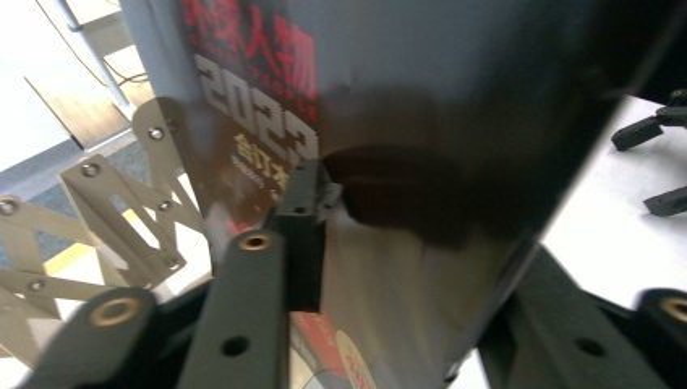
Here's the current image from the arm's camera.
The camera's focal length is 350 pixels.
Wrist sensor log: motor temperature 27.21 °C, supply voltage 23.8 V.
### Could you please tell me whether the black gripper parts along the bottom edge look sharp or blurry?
Blurry

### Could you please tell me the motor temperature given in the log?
27.21 °C

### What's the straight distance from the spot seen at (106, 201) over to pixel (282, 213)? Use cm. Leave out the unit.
20.5

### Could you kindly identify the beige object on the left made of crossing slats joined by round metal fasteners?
An expandable lattice rack

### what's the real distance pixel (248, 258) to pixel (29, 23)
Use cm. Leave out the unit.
233.9

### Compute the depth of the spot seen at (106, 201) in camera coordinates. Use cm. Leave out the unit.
22.7

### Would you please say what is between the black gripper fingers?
A magazine or book with a dark cover

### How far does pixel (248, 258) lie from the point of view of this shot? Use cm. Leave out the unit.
6.9

